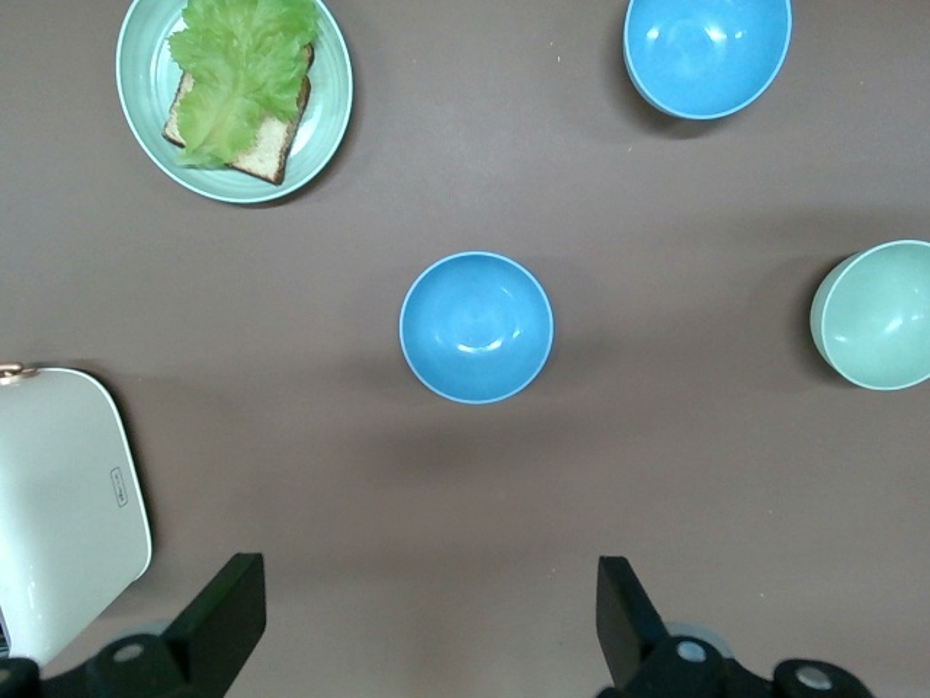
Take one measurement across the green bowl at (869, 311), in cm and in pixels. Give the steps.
Real size ≈ 12.7 cm
Edge pixels: (869, 249), (869, 387)
Apparent size = 387 − 249 = 138 px
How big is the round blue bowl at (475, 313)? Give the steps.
Real size ≈ 13.4 cm
Edge pixels: (400, 327), (552, 327)
Apparent size = 552 − 400 = 152 px
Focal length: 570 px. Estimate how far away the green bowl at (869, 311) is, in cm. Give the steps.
Depth = focal length × real size / apparent size = 570 × 12.7 / 138 = 52.5 cm
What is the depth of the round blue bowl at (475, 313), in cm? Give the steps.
Depth = focal length × real size / apparent size = 570 × 13.4 / 152 = 50.2 cm
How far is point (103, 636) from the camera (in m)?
0.608
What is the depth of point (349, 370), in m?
0.551
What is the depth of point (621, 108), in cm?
50.5
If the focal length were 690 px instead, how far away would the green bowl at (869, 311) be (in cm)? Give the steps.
Depth = focal length × real size / apparent size = 690 × 12.7 / 138 = 63.5 cm
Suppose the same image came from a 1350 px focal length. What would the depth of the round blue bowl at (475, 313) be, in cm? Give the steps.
Depth = focal length × real size / apparent size = 1350 × 13.4 / 152 = 119.0 cm
